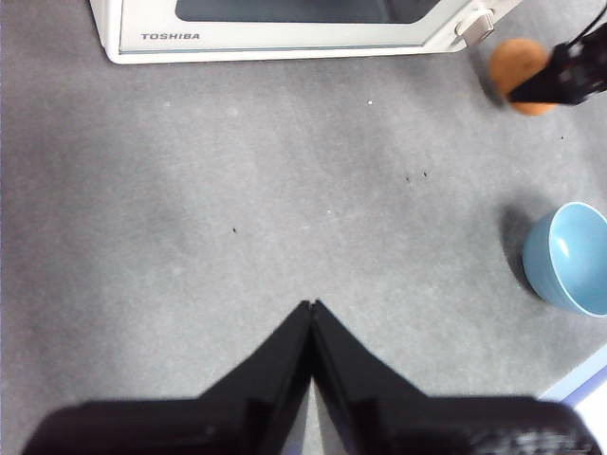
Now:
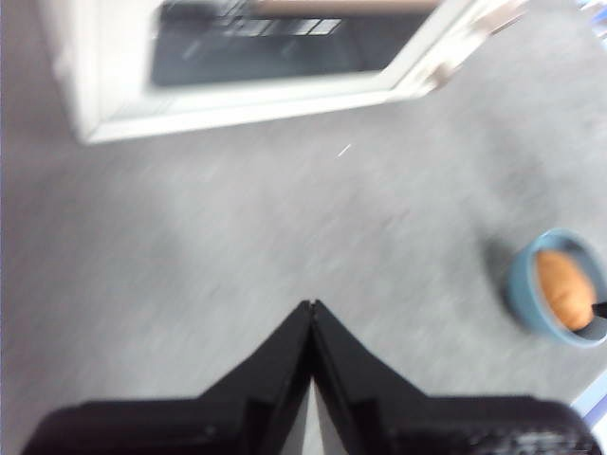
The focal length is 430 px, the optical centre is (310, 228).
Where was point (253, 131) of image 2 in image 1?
[280, 72]
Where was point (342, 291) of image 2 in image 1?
[359, 243]
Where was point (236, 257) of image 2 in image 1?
[257, 198]
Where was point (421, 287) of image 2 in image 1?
[437, 246]
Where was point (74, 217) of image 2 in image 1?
[97, 142]
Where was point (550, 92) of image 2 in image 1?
hidden
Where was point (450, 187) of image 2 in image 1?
[475, 149]
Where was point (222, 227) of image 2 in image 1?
[244, 168]
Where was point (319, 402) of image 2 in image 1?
on the gripper
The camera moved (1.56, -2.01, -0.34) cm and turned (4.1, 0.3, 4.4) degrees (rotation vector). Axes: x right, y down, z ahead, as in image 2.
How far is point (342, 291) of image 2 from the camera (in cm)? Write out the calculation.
Match in image 1: (359, 243)
Lens distortion: small
Without the rotation = (359, 243) rotated by (-4.1, -0.3, -4.4) degrees = (359, 270)
Parallax in y = 270 - 291 = -21 px
Pixels from centre = 270 - 228 = 42 px
Depth = (focal length * move down - pixels from centre * move ahead) / parallax = (430 * (-2.01) - 42 * (-0.34)) / (-21) = (-864.3 - (-14.28)) / (-21) = -850.02 / (-21) = 40.5 cm
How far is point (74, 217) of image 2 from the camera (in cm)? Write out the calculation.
Match in image 1: (97, 142)
Lens distortion: small
Without the rotation = (97, 142) rotated by (-4.1, -0.3, -4.4) degrees = (92, 190)
Parallax in y = 190 - 217 = -27 px
Pixels from centre = 190 - 228 = -38 px
Depth = (focal length * move down - pixels from centre * move ahead) / parallax = (430 * (-2.01) - (-38) * (-0.34)) / (-27) = (-864.3 - 12.92) / (-27) = -877.22 / (-27) = 32.5 cm
